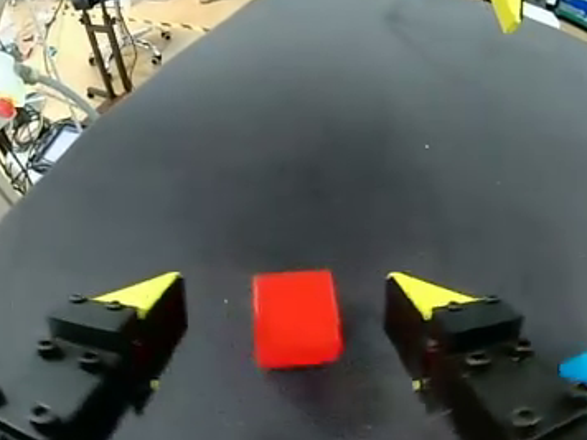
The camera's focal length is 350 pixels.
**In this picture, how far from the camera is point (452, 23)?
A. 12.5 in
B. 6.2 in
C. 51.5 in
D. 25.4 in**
A

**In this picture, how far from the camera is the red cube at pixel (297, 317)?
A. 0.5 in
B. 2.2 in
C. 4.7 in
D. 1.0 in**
C

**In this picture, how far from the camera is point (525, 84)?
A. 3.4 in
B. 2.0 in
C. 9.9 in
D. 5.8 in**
C

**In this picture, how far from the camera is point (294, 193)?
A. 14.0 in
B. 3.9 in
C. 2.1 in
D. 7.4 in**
D

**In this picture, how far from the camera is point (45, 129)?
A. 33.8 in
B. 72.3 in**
A

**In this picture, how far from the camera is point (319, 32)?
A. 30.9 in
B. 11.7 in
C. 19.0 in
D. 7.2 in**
B

